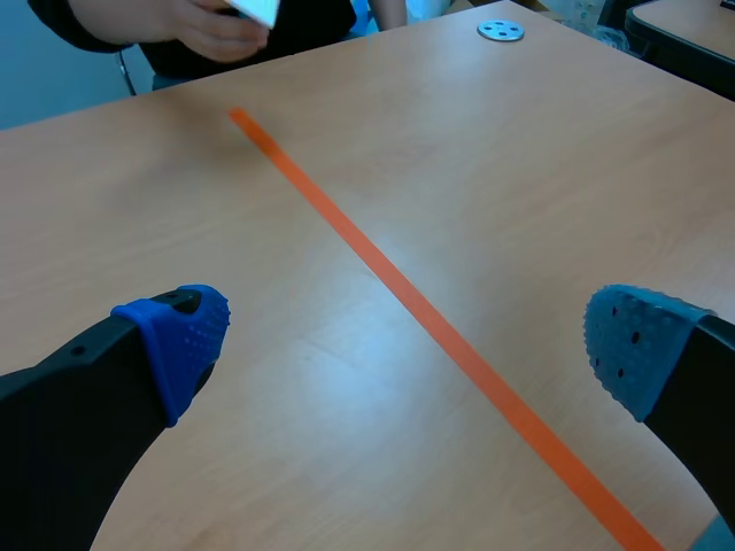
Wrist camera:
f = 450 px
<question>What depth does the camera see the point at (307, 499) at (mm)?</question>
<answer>276</answer>
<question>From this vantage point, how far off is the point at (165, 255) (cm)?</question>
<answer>39</answer>
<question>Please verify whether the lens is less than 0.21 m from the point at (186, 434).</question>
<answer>no</answer>
